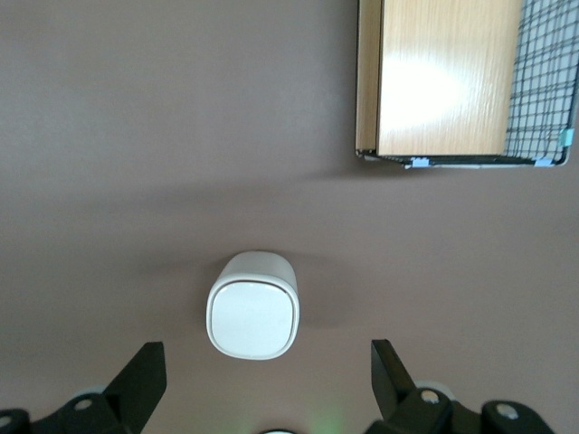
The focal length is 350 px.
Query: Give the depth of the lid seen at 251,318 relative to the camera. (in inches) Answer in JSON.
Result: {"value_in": 19.6}
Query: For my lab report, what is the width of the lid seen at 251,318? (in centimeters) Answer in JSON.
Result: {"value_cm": 12.3}
